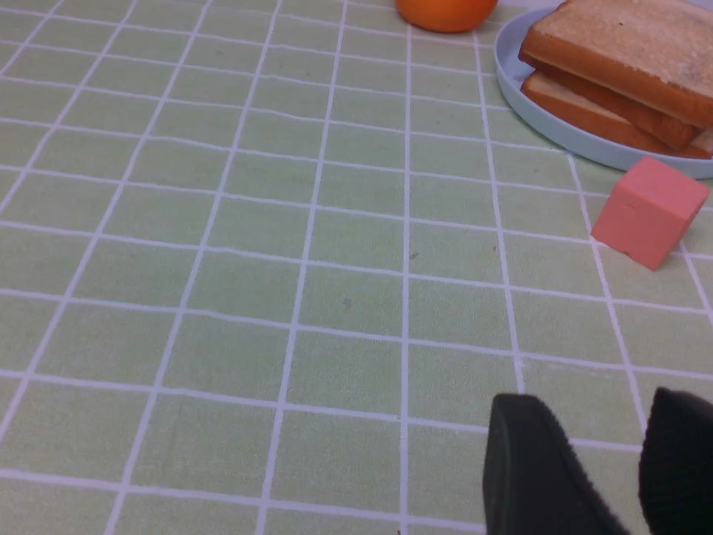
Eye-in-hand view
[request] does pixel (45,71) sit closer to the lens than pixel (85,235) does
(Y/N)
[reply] N.
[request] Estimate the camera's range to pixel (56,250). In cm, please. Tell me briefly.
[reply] Roughly 29.0 centimetres.
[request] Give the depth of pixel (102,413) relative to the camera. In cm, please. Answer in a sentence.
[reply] Its depth is about 23.8 centimetres.
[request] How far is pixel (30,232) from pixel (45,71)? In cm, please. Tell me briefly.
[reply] Roughly 13.8 centimetres in a straight line.
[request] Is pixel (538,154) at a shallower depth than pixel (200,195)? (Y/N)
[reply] N.
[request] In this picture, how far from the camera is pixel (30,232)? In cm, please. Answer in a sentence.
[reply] The depth is 29.6 centimetres.
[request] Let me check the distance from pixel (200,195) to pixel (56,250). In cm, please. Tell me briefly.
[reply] Roughly 7.2 centimetres.
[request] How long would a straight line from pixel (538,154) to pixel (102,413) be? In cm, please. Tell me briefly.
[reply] Looks like 27.1 centimetres.
